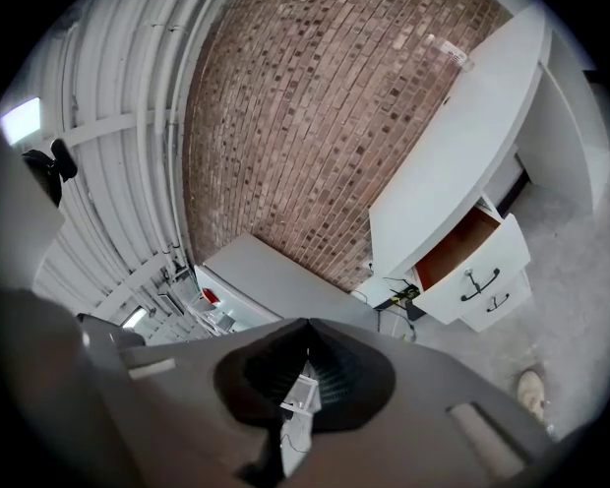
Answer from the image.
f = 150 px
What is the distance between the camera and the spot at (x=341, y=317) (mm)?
1107 millimetres
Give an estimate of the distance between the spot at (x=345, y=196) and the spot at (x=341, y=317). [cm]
92.2 centimetres
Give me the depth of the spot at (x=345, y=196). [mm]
905 millimetres
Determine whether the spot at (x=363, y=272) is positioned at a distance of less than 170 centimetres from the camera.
Yes
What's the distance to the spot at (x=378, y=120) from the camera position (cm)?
60.1 centimetres
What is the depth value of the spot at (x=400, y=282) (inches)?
40.8 inches
